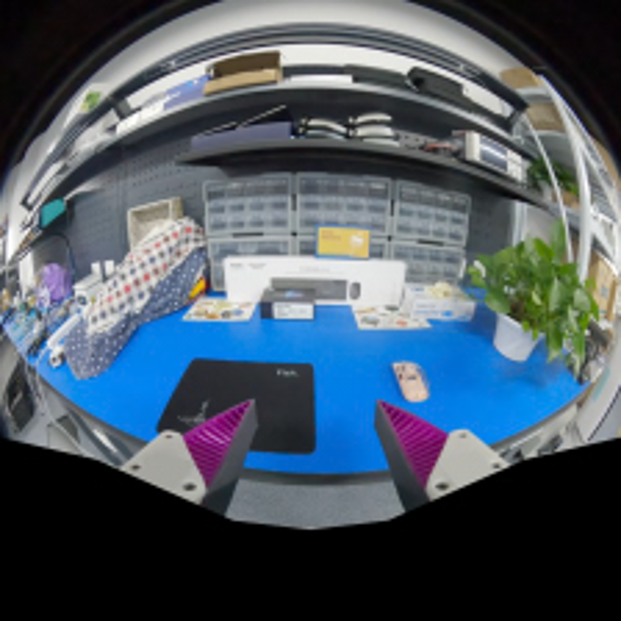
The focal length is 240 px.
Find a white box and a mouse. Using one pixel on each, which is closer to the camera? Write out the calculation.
White box: pixel (248, 278), depth ≈ 70.4 cm
Mouse: pixel (411, 378), depth ≈ 41.4 cm
Comparison: 41.4 < 70.4
Answer: mouse
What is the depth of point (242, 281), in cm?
70.8
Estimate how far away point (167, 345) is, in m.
0.524
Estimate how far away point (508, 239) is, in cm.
80.6
